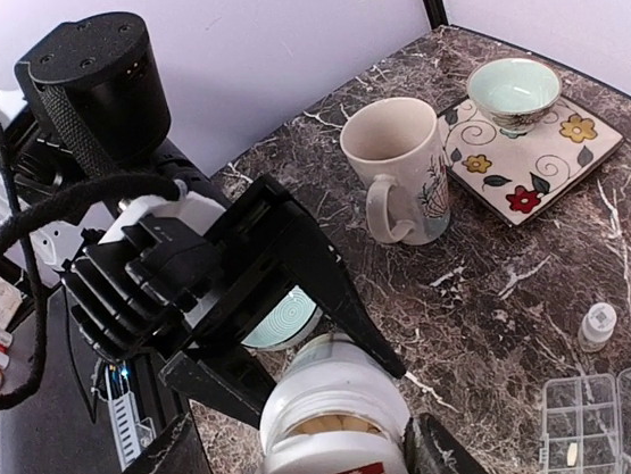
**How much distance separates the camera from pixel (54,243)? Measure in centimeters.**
That's 39.2 cm.

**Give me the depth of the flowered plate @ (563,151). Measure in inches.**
15.5 in, roughly.

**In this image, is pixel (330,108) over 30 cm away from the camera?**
yes

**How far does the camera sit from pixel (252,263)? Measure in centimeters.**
About 15.4 cm.

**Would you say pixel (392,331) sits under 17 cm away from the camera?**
no

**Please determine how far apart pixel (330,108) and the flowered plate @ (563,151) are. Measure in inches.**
15.2 in or so.

